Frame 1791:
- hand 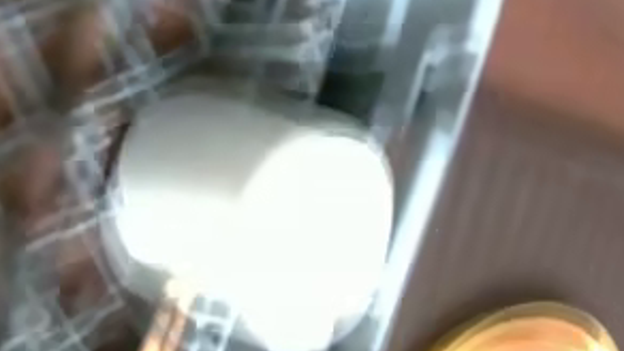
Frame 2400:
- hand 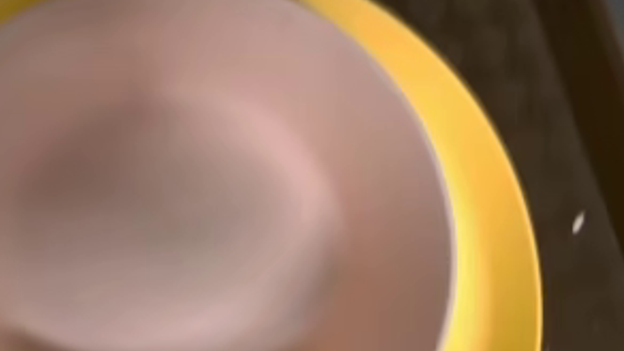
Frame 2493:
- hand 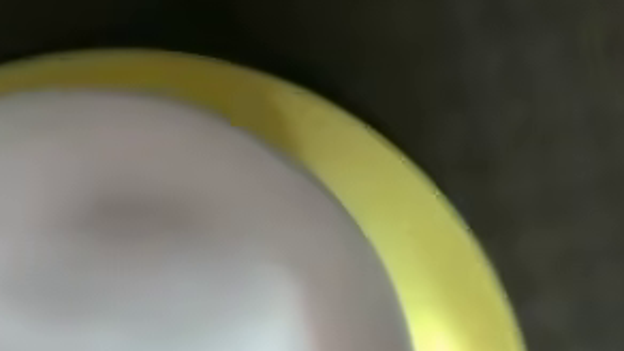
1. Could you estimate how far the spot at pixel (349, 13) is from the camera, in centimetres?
18.7
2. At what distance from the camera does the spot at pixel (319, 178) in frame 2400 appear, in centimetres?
19.7
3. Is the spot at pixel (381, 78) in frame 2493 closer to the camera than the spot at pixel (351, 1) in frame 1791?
Yep.
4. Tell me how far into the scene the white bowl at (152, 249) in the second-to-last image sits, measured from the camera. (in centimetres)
19.0
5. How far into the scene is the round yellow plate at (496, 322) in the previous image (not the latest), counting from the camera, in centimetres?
20.0
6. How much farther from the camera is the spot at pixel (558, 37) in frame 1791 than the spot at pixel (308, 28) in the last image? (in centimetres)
19.6
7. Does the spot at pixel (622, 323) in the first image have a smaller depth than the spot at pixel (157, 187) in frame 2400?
Nope.
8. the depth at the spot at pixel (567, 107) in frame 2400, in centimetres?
23.5
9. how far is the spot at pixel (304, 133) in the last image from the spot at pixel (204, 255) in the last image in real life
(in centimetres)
4.0
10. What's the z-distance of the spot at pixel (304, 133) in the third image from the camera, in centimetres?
16.5
